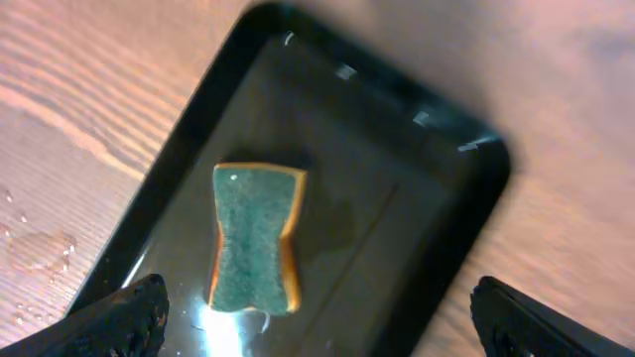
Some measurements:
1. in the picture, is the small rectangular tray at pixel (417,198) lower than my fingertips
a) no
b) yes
a
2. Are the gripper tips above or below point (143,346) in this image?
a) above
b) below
a
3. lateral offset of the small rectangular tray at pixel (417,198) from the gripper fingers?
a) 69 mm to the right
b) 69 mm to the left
a
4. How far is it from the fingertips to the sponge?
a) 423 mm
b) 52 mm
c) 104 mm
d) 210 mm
c
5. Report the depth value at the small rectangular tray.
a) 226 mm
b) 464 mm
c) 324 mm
a
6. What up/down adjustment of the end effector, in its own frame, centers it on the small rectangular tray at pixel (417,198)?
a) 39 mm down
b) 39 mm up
a
